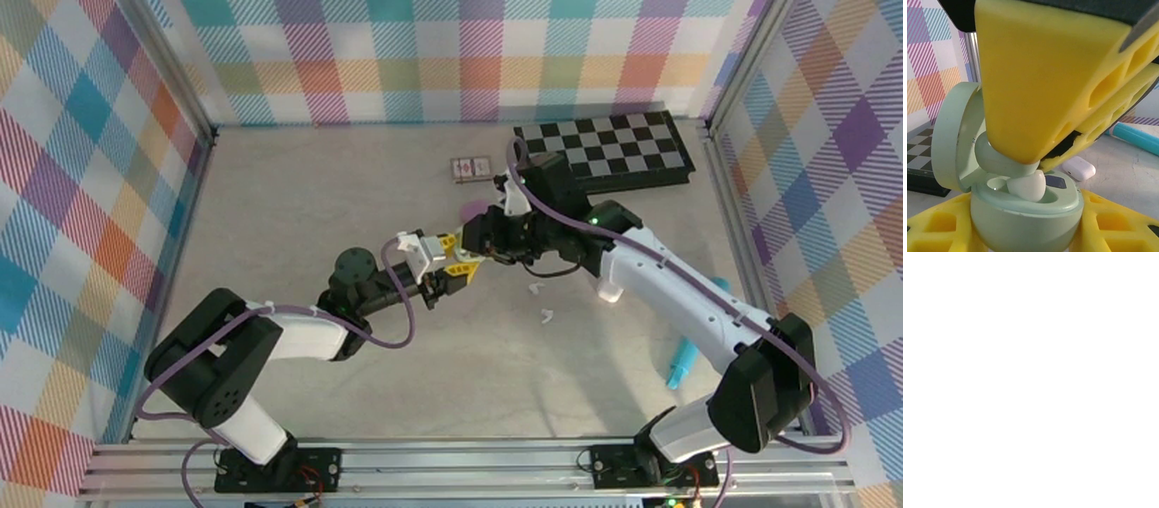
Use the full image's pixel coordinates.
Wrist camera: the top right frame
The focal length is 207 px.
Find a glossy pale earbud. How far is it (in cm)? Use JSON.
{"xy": [1028, 187], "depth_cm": 6.2}
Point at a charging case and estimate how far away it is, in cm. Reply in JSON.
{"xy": [1024, 218], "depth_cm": 5.4}
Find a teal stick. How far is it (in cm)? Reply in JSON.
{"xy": [1150, 144], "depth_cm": 42.5}
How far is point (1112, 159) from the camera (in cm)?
42.4
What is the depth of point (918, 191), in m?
0.38
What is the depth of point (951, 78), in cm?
70.1
